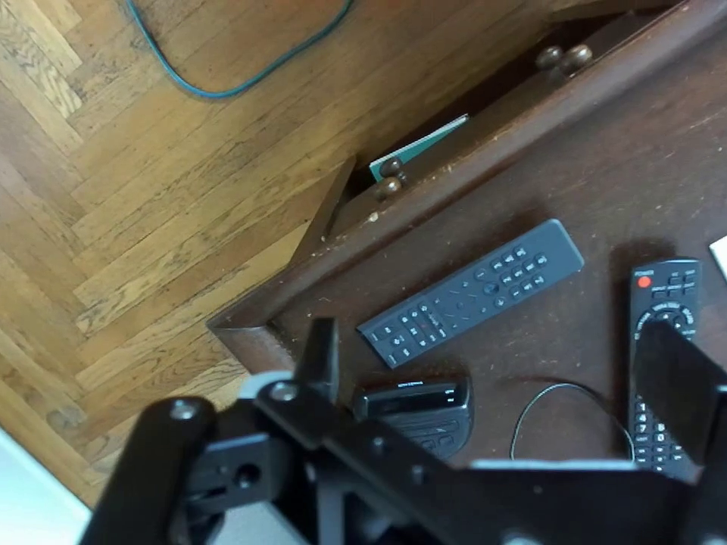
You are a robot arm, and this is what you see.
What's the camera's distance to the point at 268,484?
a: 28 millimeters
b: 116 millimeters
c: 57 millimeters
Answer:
b
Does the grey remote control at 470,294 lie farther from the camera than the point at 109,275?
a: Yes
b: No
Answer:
b
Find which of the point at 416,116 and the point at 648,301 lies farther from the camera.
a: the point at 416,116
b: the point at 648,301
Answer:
a
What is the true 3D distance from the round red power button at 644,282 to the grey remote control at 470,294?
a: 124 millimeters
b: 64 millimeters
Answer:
a
